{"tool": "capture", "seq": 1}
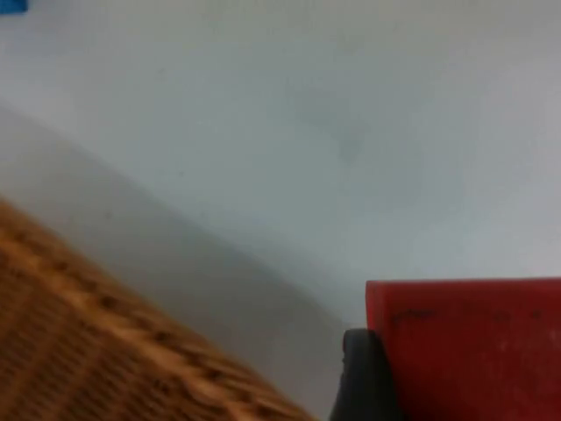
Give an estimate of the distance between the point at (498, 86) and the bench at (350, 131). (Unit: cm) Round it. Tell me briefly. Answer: Roughly 8 cm in a straight line.
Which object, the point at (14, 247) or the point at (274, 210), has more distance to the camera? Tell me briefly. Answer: It's the point at (274, 210).
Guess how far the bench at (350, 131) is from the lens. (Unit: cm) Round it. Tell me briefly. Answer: Close to 28 cm.
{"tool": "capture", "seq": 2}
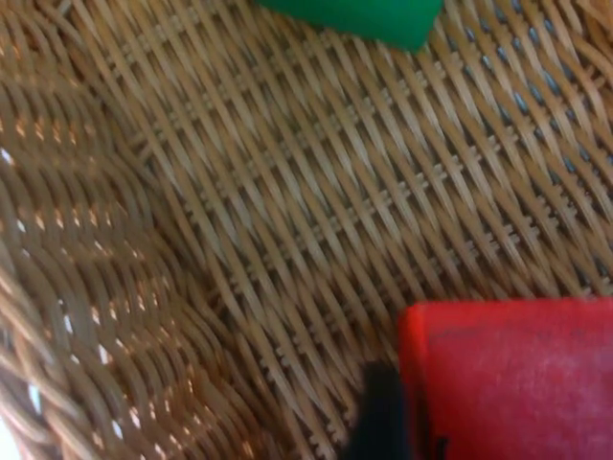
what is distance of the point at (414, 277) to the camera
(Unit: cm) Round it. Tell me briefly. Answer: It's about 16 cm away.
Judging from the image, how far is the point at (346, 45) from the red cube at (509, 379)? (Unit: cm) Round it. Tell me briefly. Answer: Approximately 11 cm.
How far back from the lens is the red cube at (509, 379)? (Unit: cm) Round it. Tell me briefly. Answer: Roughly 10 cm from the viewpoint.
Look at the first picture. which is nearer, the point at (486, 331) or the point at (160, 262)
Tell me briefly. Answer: The nearer one is the point at (486, 331).
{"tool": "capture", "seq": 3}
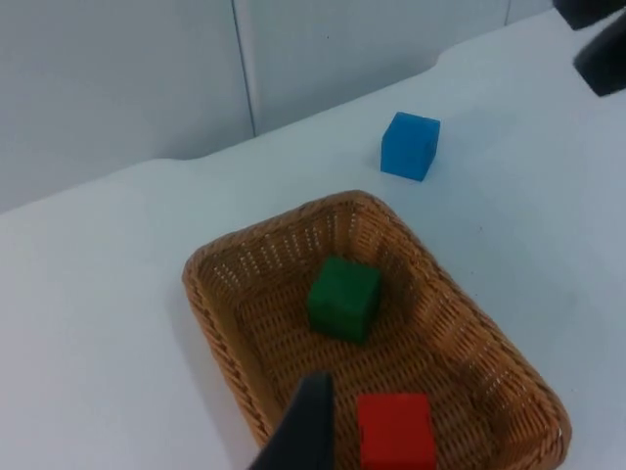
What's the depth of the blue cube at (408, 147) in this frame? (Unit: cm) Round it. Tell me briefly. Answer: It's about 63 cm away.
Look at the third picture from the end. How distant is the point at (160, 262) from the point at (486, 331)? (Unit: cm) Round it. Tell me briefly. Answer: Roughly 21 cm.
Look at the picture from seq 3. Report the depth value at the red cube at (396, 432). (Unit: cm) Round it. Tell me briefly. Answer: Depth: 41 cm.
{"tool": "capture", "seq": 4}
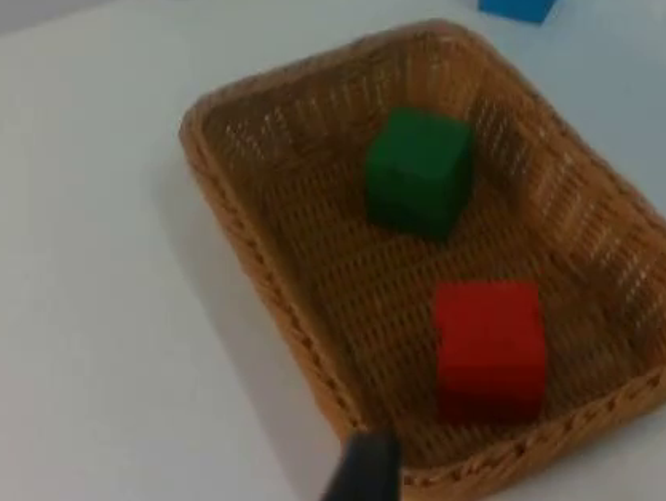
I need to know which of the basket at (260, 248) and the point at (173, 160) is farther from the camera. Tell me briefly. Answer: That would be the point at (173, 160).
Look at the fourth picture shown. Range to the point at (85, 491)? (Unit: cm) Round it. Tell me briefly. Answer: The camera is 48 cm from the point at (85, 491).
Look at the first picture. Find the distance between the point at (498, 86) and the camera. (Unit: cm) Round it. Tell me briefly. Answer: Maybe 28 cm.
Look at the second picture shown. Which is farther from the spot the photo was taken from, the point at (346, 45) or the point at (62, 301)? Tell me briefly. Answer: I'd go with the point at (346, 45).
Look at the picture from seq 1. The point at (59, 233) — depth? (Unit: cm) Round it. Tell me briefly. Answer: Roughly 29 cm from the viewpoint.
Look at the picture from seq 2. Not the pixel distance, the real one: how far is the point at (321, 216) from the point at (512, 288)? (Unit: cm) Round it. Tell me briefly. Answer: The distance is about 5 cm.
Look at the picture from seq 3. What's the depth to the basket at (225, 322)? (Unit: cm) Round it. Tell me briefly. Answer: The camera is 50 cm from the basket at (225, 322).
